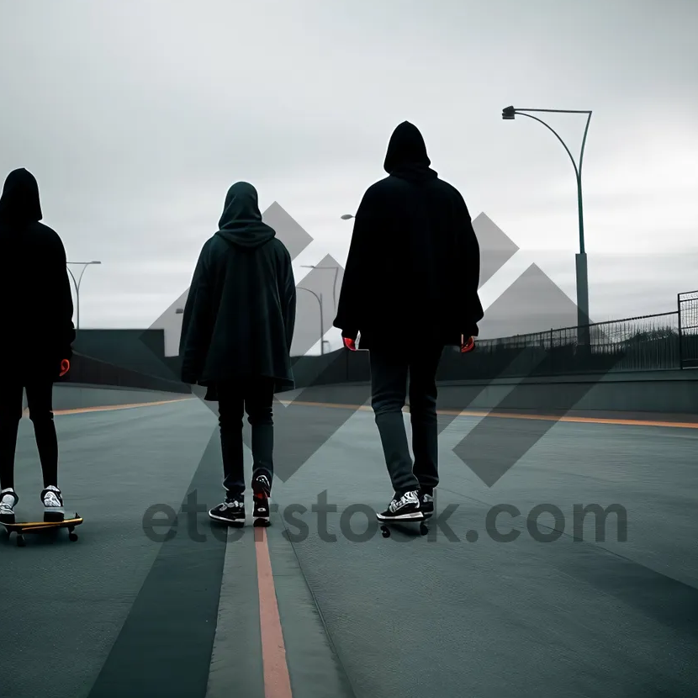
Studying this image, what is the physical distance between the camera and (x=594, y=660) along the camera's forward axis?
3.08 metres

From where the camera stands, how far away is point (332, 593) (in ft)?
13.4

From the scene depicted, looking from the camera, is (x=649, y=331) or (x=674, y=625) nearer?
(x=674, y=625)

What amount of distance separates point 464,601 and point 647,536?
74.6 inches

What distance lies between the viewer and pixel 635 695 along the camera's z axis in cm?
274

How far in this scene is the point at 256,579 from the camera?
14.5ft

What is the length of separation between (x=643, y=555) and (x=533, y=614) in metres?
1.35

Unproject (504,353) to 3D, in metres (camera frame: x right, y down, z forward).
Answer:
(5.20, 0.16, 31.91)

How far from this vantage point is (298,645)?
333 centimetres

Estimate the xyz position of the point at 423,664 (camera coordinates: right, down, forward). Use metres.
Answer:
(0.24, 1.01, 3.06)

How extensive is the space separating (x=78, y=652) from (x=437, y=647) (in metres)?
1.21

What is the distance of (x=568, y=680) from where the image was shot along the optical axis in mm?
2882

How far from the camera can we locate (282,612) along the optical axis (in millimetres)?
3781

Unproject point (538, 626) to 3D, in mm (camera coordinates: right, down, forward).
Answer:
(697, 1022, 3490)

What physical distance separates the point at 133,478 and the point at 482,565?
199 inches

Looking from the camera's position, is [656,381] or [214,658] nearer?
[214,658]

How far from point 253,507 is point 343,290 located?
1871 millimetres

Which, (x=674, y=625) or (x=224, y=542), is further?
(x=224, y=542)

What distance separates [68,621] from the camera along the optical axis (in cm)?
363

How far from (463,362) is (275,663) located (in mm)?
33927

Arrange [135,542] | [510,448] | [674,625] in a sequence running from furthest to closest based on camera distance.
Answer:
[510,448]
[135,542]
[674,625]

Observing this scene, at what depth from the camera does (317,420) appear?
21861 millimetres

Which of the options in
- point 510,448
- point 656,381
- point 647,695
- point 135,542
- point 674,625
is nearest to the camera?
point 647,695
